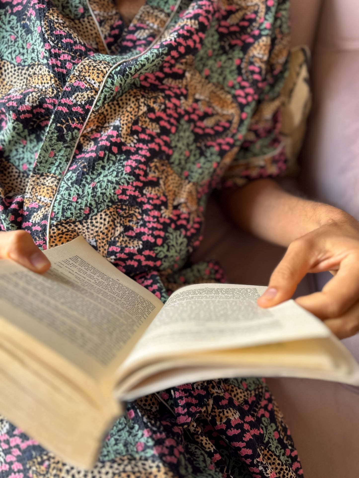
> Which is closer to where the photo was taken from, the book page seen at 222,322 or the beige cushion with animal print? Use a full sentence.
The book page seen at 222,322 and the beige cushion with animal print differ in depth, and the closer of them is the book page.
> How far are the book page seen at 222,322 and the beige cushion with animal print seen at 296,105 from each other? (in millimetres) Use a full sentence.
The segment joining the book page seen at 222,322 and the beige cushion with animal print seen at 296,105 has a length of 349 mm.
